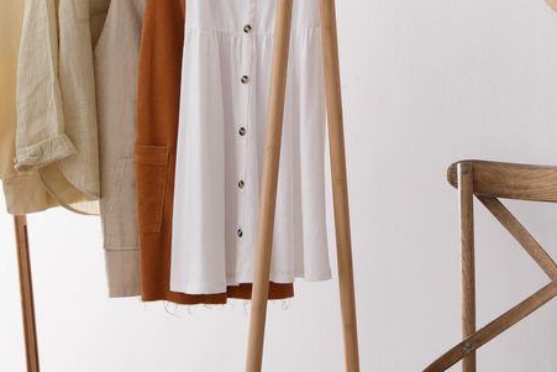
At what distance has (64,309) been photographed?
3.45 m

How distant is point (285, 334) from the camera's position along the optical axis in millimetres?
3045

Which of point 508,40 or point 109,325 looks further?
point 109,325

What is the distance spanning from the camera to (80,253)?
3.41 m

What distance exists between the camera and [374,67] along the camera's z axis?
2.88 m

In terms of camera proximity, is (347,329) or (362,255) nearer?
(347,329)

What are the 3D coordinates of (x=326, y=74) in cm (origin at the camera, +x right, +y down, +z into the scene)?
(9, -21, 222)

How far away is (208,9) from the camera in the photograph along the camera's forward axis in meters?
2.24

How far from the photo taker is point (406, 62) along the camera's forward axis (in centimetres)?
282

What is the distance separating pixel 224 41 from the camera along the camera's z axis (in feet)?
7.40

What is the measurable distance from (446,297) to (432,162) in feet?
1.05

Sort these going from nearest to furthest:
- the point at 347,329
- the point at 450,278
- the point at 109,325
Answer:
the point at 347,329, the point at 450,278, the point at 109,325

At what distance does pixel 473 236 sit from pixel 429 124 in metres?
0.37

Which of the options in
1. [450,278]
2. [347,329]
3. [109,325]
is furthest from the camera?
[109,325]

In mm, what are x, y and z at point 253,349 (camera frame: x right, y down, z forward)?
(-42, 287, 2115)

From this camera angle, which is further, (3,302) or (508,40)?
(3,302)

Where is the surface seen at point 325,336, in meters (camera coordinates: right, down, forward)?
(0.12, 0.38, 2.99)

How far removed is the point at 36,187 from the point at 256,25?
54 cm

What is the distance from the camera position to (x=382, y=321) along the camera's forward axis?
2877 mm

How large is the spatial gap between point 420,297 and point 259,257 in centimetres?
82

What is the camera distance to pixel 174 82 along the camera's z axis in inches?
90.7

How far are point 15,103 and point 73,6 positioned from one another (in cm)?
22

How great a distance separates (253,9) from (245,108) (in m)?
0.19
